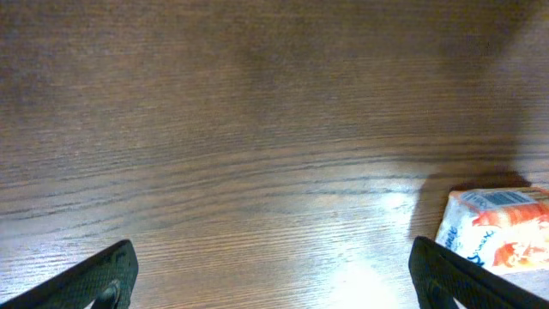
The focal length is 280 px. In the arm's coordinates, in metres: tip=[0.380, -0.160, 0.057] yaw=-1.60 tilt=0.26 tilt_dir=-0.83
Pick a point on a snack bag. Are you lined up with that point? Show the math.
Snack bag: pixel (494, 226)
Spot straight below the gripper: (252, 183)
Error right in the picture ≈ 0.144 m
Error up in the picture ≈ -0.027 m
Picture right, in the arm's axes = (cos(yaw), sin(yaw)) = (cos(-1.60), sin(-1.60)) = (-0.029, -1.000)
Picture up, in the arm's axes = (-sin(yaw), cos(yaw)) = (1.000, -0.029)
Move = error right × picture right + error up × picture up = 0.144 × (-0.029, -1.000) + (-0.027) × (1.000, -0.029) = (-0.031, -0.143) m
New position = tip + move = (0.380, -0.160) + (-0.031, -0.143) = (0.349, -0.303) m
Length of the move = √((-0.031)² + (-0.143)²) = 0.146 m
Lined up (within 0.02 m)? 0.146 ≥ 0.02, so no
